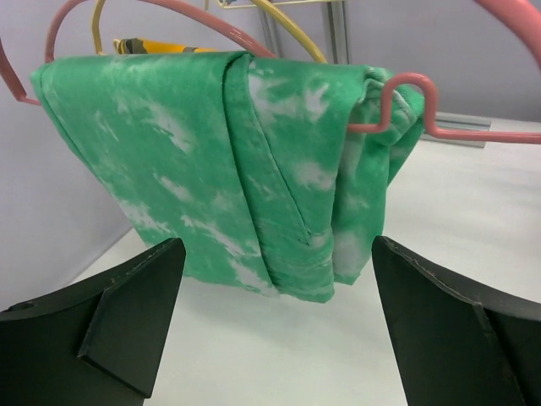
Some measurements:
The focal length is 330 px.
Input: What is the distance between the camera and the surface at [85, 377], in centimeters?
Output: Around 7.6 centimeters
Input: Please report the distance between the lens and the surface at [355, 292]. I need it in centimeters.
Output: Around 48.9 centimeters
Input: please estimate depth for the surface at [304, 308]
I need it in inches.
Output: Around 19.2 inches
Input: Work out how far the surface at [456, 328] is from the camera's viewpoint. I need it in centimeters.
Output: Around 7.9 centimeters
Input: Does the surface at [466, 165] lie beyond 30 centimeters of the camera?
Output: Yes
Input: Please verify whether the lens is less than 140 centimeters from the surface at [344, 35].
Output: Yes
